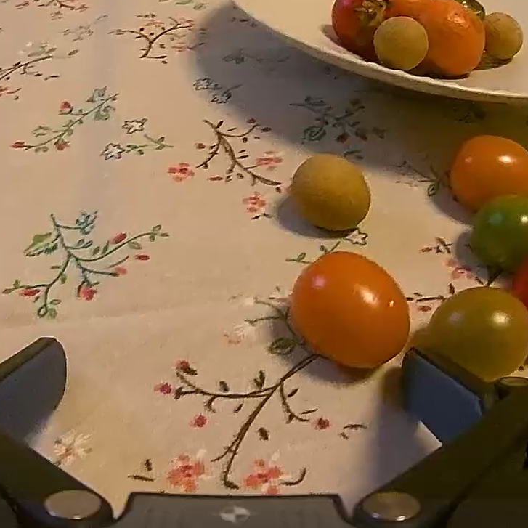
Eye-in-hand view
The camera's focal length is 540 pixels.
The orange tomato at (x=348, y=308) or the floral cloth at (x=74, y=160): which one is nearer the camera? Tell me briefly.
That's the orange tomato.

is the orange tomato at (x=348, y=308) over 0.07 m wide
Write 1 for yes and 0 for no.
0

